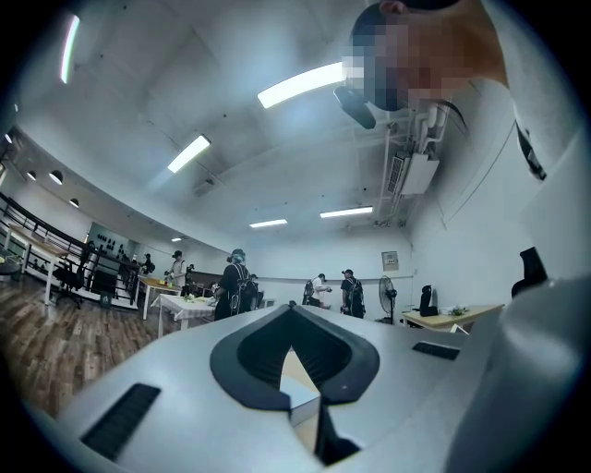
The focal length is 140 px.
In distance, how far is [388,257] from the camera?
3.48 m

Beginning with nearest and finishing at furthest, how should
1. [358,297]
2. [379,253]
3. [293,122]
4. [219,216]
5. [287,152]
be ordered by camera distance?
[293,122]
[287,152]
[358,297]
[379,253]
[219,216]

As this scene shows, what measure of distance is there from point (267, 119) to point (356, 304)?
390.6 centimetres

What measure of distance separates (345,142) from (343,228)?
8.833 ft

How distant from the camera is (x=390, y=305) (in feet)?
7.55

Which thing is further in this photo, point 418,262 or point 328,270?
point 328,270

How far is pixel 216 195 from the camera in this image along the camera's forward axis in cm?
359.4

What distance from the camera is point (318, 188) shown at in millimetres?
3225

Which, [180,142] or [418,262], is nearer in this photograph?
[180,142]

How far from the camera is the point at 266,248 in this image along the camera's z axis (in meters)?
5.17

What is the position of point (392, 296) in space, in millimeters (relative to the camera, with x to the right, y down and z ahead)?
(1935, 1172, 2262)

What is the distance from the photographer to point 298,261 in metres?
4.54

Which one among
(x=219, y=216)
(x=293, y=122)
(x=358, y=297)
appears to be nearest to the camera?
(x=293, y=122)

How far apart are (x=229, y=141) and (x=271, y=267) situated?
12.985 feet

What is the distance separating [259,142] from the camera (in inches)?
90.30

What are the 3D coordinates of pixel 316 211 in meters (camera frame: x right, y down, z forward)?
(0.651, -0.732, 3.976)

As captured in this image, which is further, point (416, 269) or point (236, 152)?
point (416, 269)

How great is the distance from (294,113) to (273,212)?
2.82m

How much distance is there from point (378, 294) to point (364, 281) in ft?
1.73

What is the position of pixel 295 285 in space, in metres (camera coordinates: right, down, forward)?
(0.039, 1.612, 4.442)

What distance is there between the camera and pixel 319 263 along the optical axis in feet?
13.89

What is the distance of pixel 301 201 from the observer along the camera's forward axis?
12.129 ft

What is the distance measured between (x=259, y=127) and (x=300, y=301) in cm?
460.4
